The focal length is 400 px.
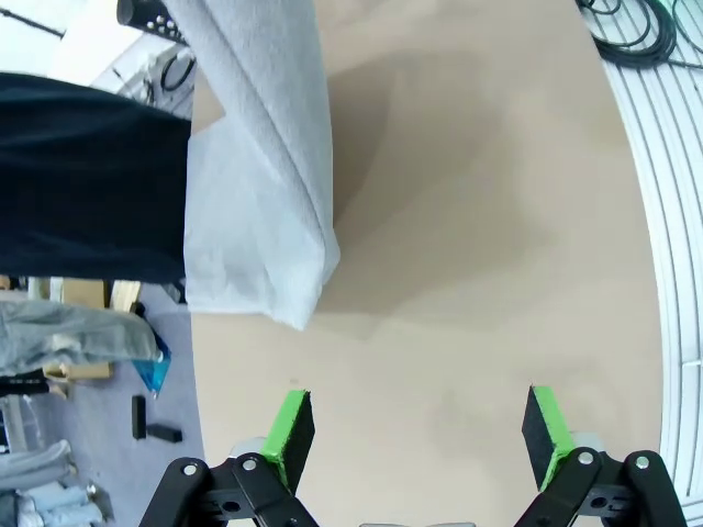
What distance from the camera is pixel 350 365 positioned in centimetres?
43.3

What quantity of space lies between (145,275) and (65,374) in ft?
7.180

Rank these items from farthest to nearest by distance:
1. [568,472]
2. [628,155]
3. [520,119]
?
[520,119] > [628,155] > [568,472]

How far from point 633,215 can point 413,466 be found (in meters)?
0.339

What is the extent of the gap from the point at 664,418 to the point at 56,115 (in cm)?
92.7

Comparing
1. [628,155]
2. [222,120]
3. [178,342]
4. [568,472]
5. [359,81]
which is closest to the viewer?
[568,472]

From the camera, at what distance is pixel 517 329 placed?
352mm

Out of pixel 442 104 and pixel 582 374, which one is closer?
pixel 582 374

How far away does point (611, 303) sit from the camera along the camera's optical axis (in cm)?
31.0

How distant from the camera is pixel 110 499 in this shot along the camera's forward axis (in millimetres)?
2302

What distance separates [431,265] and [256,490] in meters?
0.334

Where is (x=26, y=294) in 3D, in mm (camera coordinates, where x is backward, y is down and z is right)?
(-2068, 178, -2208)

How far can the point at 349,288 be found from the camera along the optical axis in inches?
17.27

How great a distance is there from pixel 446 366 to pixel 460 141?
9.10 inches

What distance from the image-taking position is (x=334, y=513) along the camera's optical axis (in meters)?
0.428

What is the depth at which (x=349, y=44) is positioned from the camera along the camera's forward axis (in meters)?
0.458

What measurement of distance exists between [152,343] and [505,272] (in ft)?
6.505

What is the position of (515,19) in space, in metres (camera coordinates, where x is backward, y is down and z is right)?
(-0.358, -0.282, 0.188)

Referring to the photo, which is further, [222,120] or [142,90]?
[142,90]

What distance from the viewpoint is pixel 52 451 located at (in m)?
2.469

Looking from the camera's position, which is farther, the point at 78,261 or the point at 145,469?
the point at 145,469

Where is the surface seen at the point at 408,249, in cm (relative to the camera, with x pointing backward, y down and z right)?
(-41.0, -2.0, 6.1)

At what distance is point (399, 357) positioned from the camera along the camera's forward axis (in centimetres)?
40.6
